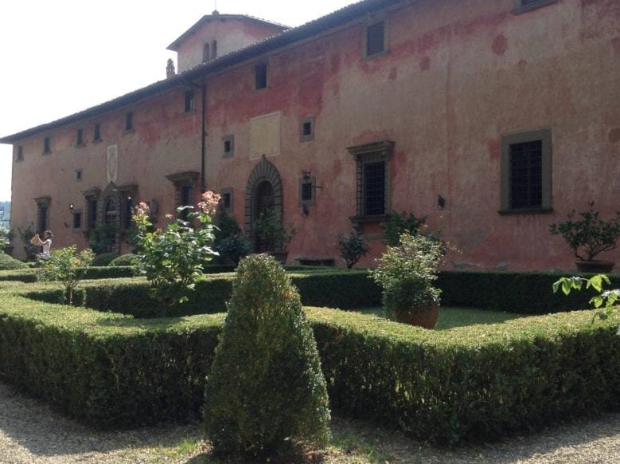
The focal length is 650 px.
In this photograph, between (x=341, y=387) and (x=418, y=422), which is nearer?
(x=418, y=422)

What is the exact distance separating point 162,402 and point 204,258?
1978mm

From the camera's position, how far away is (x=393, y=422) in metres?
5.17

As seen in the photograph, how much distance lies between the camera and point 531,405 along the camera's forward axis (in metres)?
4.98

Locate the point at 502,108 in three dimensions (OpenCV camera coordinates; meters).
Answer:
(4.32, -2.77, 14.37)

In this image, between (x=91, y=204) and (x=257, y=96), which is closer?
(x=257, y=96)

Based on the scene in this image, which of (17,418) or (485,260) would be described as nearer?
(17,418)

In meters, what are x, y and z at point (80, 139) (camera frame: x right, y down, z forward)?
(-11.13, -4.48, 31.89)

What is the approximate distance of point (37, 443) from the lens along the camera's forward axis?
4.98m

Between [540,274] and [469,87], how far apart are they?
557 centimetres

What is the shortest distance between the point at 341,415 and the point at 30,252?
98.7 feet

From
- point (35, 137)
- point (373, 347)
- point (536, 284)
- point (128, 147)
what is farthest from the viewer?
point (35, 137)

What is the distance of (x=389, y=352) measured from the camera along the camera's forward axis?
5178 millimetres

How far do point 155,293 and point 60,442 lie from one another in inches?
95.3

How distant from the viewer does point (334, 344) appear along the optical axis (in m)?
5.80

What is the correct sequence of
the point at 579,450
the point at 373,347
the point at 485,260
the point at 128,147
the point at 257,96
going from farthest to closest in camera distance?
the point at 128,147 > the point at 257,96 > the point at 485,260 > the point at 373,347 > the point at 579,450

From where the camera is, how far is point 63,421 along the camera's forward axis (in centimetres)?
563

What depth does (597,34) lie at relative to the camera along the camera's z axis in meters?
12.7

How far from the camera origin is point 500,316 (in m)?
11.2

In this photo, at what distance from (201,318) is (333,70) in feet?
45.5

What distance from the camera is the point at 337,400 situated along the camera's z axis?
5739 millimetres

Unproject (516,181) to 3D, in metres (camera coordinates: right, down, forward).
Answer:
(4.57, -1.12, 14.17)

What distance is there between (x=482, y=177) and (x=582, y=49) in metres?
3.42
